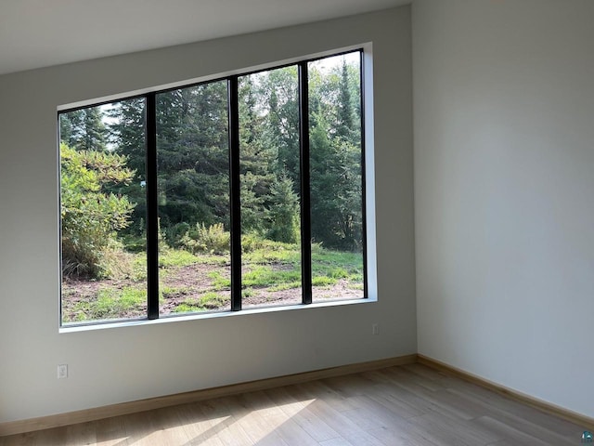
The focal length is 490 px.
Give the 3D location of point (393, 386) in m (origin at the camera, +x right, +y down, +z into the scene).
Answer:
(0.81, 1.38, 4.10)

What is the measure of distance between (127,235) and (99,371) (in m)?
1.04

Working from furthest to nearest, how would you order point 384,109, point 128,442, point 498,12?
1. point 384,109
2. point 498,12
3. point 128,442

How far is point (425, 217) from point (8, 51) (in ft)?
11.7

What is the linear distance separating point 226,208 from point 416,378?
2.23 meters

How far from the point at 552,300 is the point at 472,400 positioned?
99cm

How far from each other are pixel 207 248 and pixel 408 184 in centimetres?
203

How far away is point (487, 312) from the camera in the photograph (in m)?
3.99

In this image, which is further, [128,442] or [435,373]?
[435,373]

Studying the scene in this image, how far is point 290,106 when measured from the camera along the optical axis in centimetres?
446

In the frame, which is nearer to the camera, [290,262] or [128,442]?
[128,442]

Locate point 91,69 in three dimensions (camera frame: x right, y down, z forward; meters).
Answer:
(-1.51, -1.13, 3.57)

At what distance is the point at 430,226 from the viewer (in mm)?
4586

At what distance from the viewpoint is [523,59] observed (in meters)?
3.63

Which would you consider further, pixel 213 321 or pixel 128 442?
pixel 213 321

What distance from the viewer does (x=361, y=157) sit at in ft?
15.5

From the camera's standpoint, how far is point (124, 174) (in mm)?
3855

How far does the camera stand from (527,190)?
3.61 metres

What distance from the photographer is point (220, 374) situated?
3979 millimetres

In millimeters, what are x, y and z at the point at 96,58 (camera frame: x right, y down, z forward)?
(-1465, -1206, 3557)

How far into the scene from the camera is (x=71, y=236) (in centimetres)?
369

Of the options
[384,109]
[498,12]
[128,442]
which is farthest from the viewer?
[384,109]

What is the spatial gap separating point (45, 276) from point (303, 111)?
2534mm
